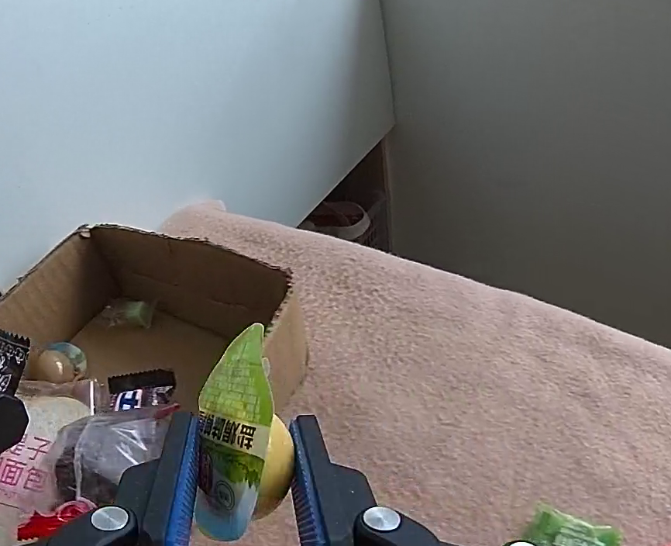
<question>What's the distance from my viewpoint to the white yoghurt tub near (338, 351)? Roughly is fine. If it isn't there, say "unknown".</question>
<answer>unknown</answer>
<question>Point to a cardboard box. If it isn't there, say "unknown".</question>
<answer>(289, 344)</answer>
<question>Locate the pink cloth with one point. If it isn't there, say "unknown".</question>
<answer>(546, 397)</answer>
